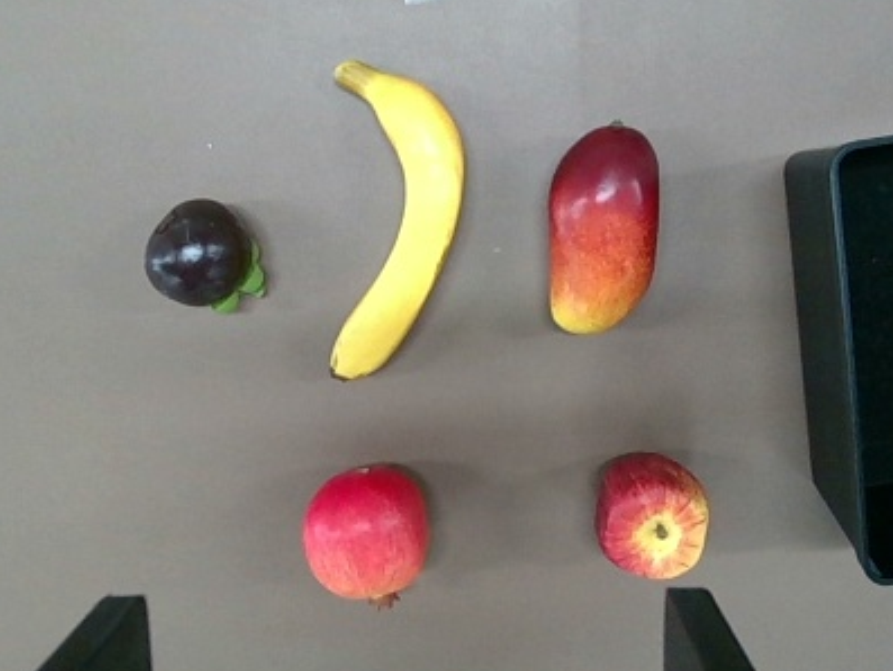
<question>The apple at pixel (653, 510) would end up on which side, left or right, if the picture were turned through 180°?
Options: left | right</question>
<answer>left</answer>
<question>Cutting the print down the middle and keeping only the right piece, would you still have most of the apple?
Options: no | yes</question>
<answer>yes</answer>
